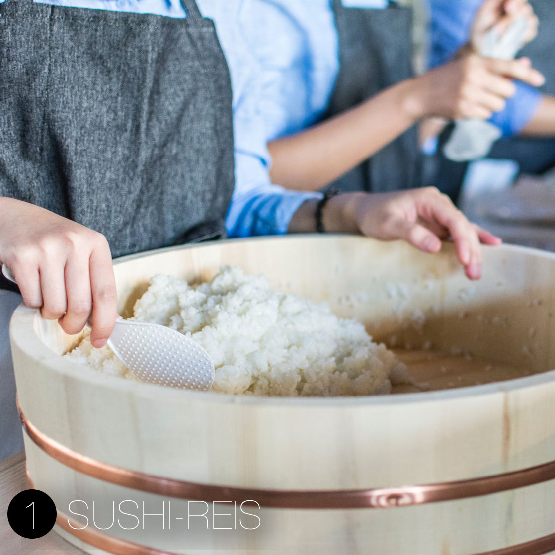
the white cooked rice long side ... 33.2 cm
camera-to-white cooked rice distance ... 91.7 cm
depth reading for the black beaded bracelet ... 121.1 cm
